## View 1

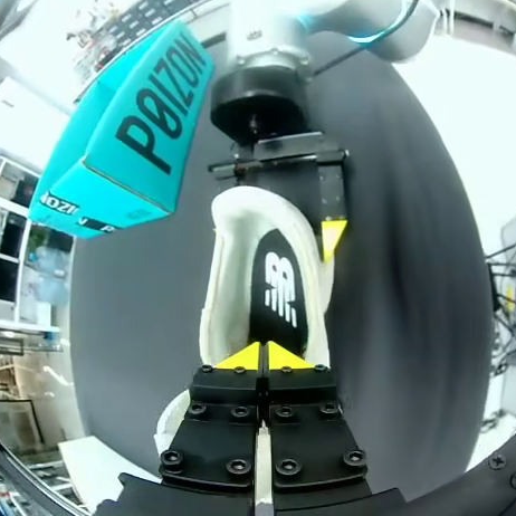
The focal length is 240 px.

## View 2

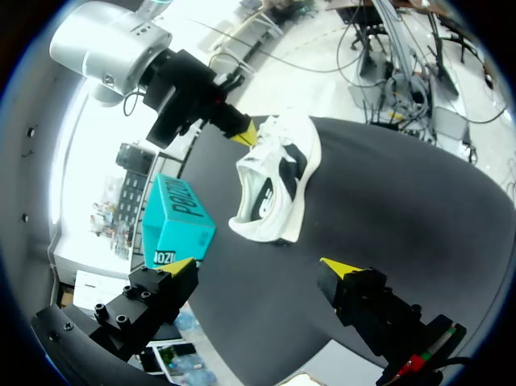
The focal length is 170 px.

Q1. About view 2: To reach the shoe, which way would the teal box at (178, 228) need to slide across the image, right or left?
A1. Right

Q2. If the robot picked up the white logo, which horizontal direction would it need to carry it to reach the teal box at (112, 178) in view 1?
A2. Left

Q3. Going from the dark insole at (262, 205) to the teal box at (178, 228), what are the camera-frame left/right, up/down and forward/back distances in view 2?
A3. Left 21.7 cm, down 6.8 cm, forward 9.1 cm

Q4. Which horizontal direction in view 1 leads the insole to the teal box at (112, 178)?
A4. Left

